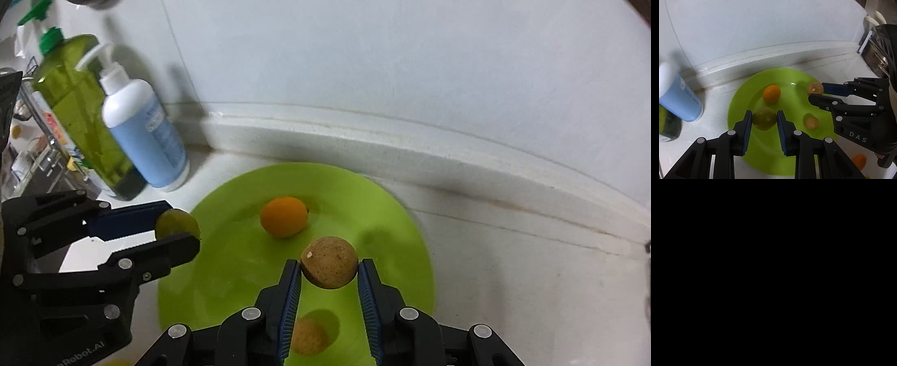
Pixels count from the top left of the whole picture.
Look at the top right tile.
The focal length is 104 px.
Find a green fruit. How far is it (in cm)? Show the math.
Position in the image: (764, 121)
Opposite edges: (764, 106), (764, 131)
Span in pixels = 131 - 106 = 25 px
Physical span: about 2.8 cm
Distance from the camera = focal length * physical span / span in pixels = 104 * 2.8 / 25 = 11.6 cm
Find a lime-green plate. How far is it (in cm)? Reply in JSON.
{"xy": [787, 161], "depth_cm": 13.5}
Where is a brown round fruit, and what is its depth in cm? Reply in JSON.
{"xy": [814, 88], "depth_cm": 14.3}
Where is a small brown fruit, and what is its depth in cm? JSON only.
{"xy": [811, 123], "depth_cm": 16.0}
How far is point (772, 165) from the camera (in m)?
0.13
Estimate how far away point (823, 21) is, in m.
0.20
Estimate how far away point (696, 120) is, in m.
0.17
